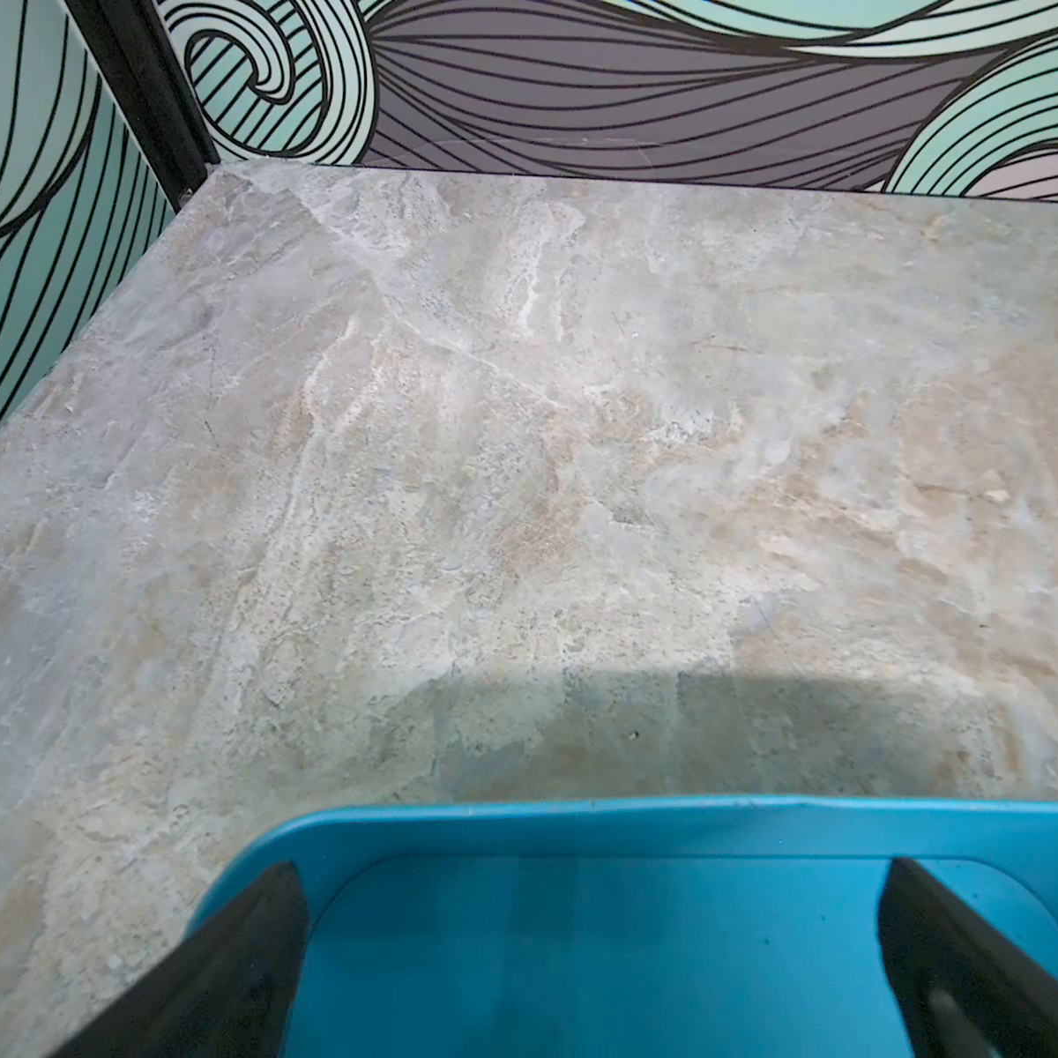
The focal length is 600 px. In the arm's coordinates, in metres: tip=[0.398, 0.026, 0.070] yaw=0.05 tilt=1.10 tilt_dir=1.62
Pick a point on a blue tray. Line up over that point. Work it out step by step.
Blue tray: at (588, 927)
Spot straight below the gripper: (587, 933)
Offset right in the picture ≈ 0.000 m
Offset up in the picture ≈ 0.001 m
Picture right, in the arm's axes = (cos(yaw), sin(yaw)) = (cos(0.05), sin(0.05)) = (0.999, 0.050)
Picture up, in the arm's axes = (-sin(yaw), cos(yaw)) = (-0.050, 0.999)
Move = offset right × picture right + offset up × picture up = 0.000 × (0.999, 0.050) + 0.001 × (-0.050, 0.999) = (0.000, 0.001) m
New position = tip + move = (0.398, 0.026) + (0.000, 0.001) = (0.398, 0.027) m
Distance to move = √(0.000² + 0.001²) = 0.001 m
Lined up before moving (within 0.02 m)? 0.001 < 0.02, so yes
